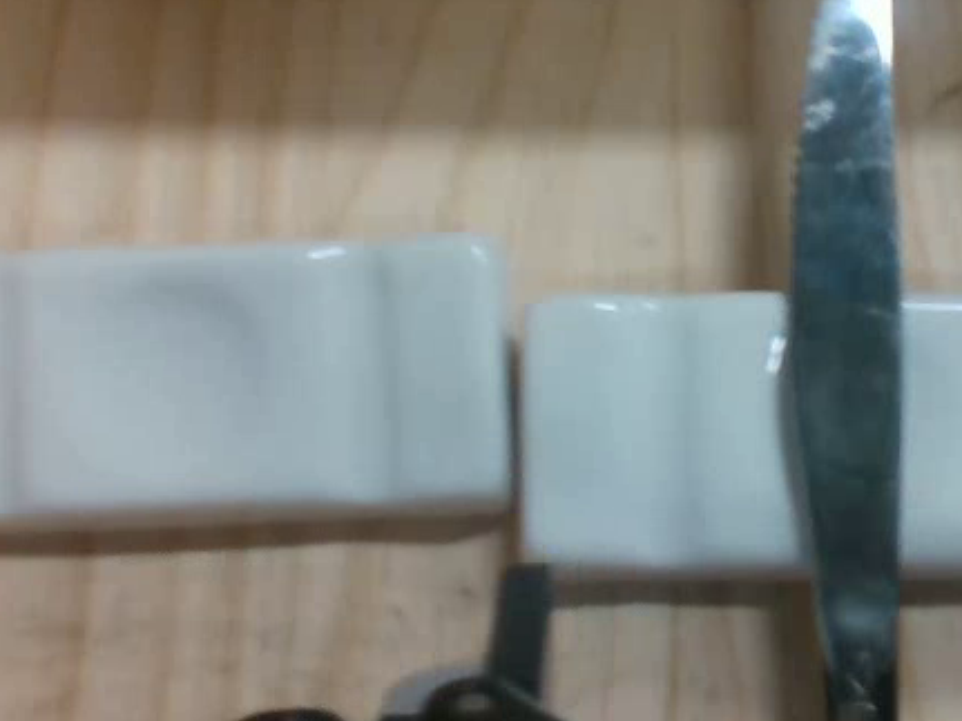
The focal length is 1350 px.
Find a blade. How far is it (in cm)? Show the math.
Position in the image: (844, 344)
Edge pixels: (793, 385), (900, 385)
Size in the image = 900 - 793 = 107 px
Real size ≈ 1.6 cm
Depth = focal length · real size / size in the image = 1350 · 1.6 / 107 = 20.2 cm
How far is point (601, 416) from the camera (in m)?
0.205
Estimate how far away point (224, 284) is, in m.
0.210
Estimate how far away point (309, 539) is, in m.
0.219
